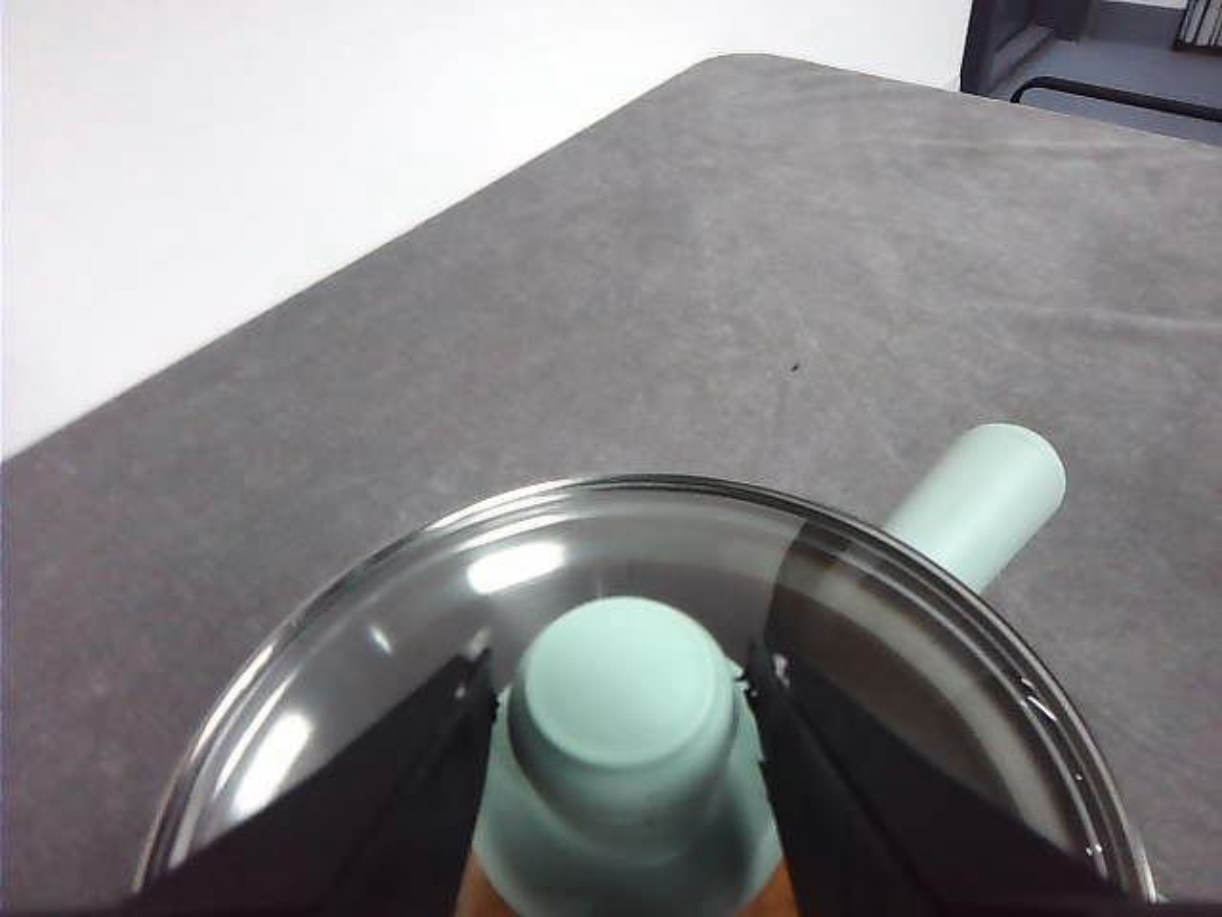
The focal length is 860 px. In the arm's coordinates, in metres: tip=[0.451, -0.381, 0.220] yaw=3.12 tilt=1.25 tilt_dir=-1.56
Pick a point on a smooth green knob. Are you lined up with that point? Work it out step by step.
Smooth green knob: at (629, 690)
Going straight down, the gripper lands at: (632, 668)
Error right in the picture: about 0.000 m
Error up in the picture: about -0.007 m
Picture right, in the arm's axes = (cos(yaw), sin(yaw)) = (cos(3.12), sin(3.12)) = (-1.000, 0.022)
Picture up, in the arm's axes = (-sin(yaw), cos(yaw)) = (-0.022, -1.000)
Move = error right * picture right + error up * picture up = 0.000 * (-1.000, 0.022) + (-0.007) * (-0.022, -1.000) = (0.000, 0.007) m
Goal = tip + move = (0.451, -0.381) + (0.000, 0.007) = (0.451, -0.374) m
Distance to move = sqrt(0.000^2 + 0.007^2) = 0.007 m
Lined up (within 0.02 m)? 0.007 < 0.02, so yes
